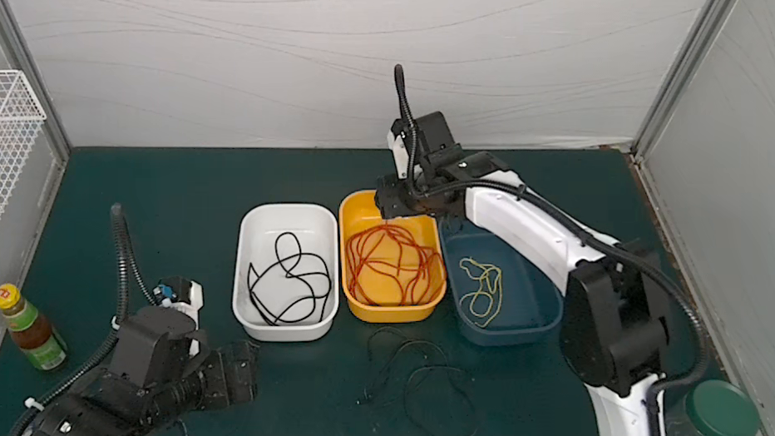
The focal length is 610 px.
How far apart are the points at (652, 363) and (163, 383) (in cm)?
46.9
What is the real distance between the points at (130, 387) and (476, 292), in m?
0.625
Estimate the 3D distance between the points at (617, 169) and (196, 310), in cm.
93.3
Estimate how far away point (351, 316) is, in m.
0.988
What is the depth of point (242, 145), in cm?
127.5
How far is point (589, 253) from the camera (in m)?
0.592
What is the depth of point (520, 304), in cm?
100.2
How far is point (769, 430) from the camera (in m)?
0.928
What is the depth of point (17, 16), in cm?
102.8
